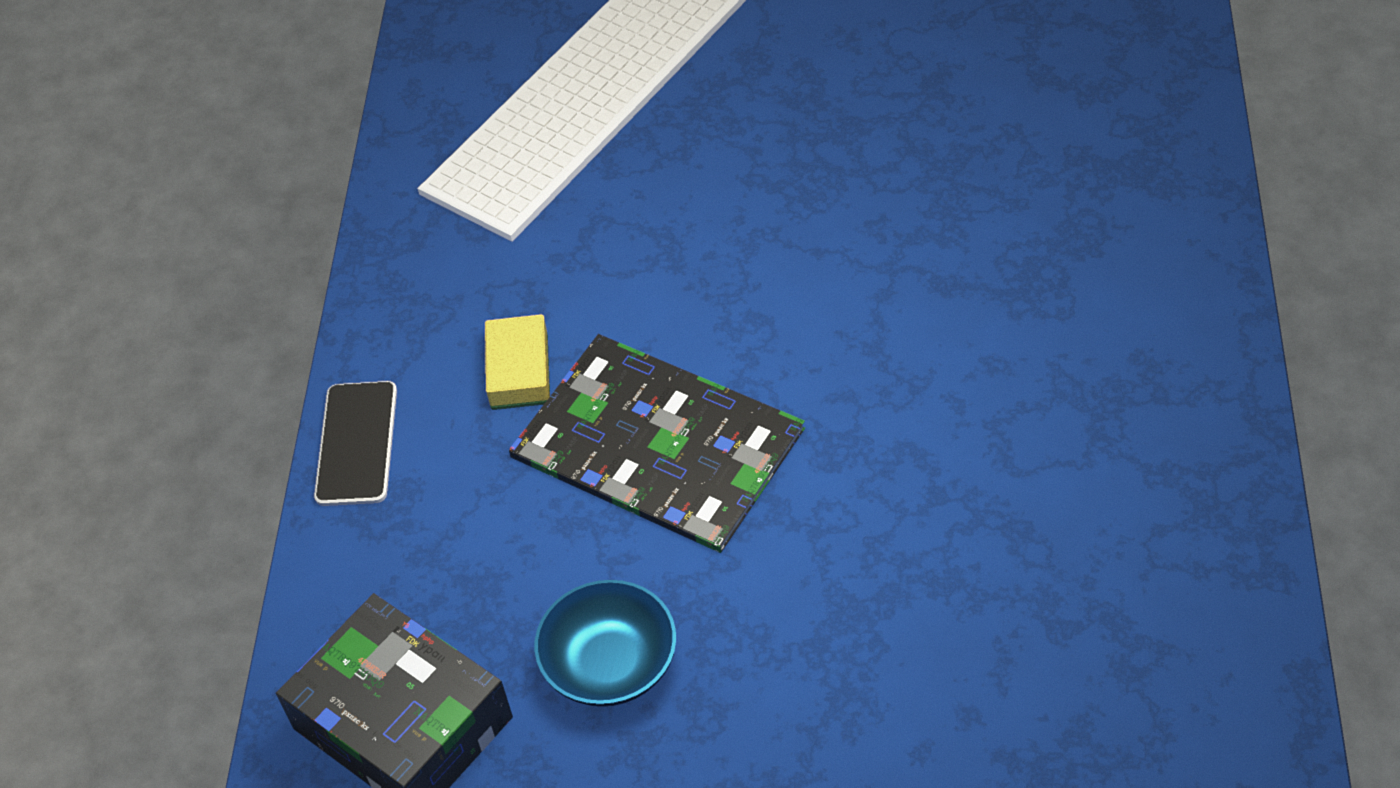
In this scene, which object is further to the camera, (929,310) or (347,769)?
(929,310)

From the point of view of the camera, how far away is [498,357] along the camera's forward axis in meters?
2.072

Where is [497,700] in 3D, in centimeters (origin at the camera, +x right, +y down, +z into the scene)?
(-17.7, 26.8, 181.9)

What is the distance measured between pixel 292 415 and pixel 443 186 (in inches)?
43.78

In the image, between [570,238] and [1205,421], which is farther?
[570,238]

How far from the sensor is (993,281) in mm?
2121

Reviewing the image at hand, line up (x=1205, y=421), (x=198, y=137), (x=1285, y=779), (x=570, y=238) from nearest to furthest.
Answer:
1. (x=1285, y=779)
2. (x=1205, y=421)
3. (x=570, y=238)
4. (x=198, y=137)

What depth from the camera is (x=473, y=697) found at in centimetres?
179.9

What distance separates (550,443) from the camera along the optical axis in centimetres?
202.7

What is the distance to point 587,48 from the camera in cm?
235.4

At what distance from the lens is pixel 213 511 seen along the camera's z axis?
3.163 m

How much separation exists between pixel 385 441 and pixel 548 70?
1.705ft

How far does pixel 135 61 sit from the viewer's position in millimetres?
3790

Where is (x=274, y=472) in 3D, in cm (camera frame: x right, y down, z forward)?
(-65.3, 12.1, 319.8)

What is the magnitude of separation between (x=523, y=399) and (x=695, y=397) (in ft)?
0.561

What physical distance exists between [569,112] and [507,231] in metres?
0.178

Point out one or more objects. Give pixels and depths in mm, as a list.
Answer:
- book [658, 441]: 2018 mm
- phone [356, 443]: 2051 mm

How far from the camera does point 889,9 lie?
2.377m
